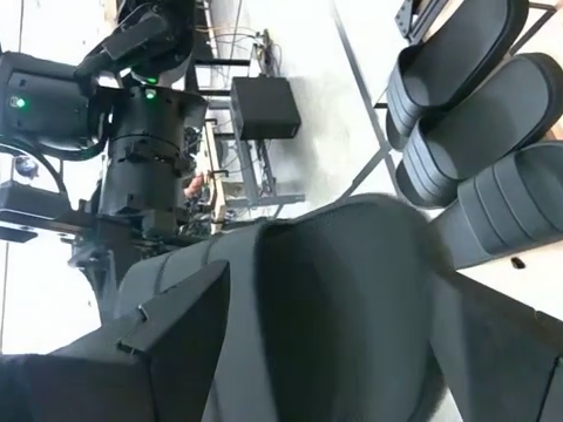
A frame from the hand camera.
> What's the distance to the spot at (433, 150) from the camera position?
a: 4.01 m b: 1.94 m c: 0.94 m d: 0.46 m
d
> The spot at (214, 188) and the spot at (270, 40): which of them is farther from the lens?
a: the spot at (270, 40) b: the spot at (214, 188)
a
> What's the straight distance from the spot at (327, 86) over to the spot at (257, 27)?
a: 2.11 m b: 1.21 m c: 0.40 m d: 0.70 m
a
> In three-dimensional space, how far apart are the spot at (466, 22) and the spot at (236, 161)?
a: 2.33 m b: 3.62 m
b
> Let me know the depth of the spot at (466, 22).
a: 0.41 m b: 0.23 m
a
